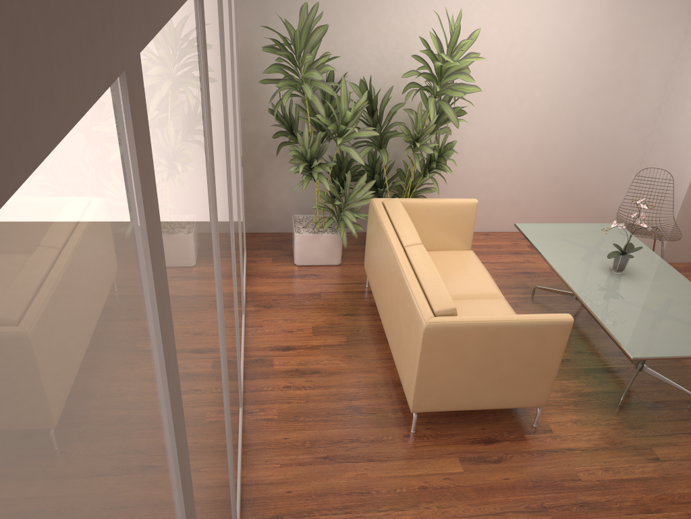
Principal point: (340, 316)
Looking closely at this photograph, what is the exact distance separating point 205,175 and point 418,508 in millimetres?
2218

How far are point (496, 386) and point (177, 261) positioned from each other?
9.12ft

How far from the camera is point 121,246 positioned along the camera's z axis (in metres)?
0.62

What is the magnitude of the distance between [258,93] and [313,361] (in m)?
2.50

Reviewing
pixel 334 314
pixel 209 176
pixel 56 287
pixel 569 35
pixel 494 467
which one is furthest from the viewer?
pixel 569 35

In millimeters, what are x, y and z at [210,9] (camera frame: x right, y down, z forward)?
(-412, -969, 1875)

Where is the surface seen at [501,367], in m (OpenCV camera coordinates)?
(0.91, 0.29, 3.40)

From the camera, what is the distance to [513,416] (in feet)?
12.4

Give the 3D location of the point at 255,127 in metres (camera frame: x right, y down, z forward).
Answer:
(-0.76, -1.69, 5.30)

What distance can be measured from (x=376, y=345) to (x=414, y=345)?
3.28ft

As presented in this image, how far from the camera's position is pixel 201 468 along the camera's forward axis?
1321mm

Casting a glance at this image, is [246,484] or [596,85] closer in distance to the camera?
[246,484]

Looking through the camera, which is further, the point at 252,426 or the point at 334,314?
the point at 334,314

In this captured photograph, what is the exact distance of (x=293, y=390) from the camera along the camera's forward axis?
12.7ft

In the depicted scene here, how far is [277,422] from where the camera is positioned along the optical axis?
143 inches

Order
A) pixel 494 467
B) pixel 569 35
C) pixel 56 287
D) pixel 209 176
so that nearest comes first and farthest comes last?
1. pixel 56 287
2. pixel 209 176
3. pixel 494 467
4. pixel 569 35

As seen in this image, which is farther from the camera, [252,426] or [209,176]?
[252,426]

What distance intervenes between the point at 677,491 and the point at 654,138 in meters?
3.85

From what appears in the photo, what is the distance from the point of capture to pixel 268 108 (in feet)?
15.6

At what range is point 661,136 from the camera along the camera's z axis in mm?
5685

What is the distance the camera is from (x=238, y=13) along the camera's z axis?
4.79 metres

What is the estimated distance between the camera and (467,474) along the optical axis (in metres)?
3.36

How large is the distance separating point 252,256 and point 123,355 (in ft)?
16.0
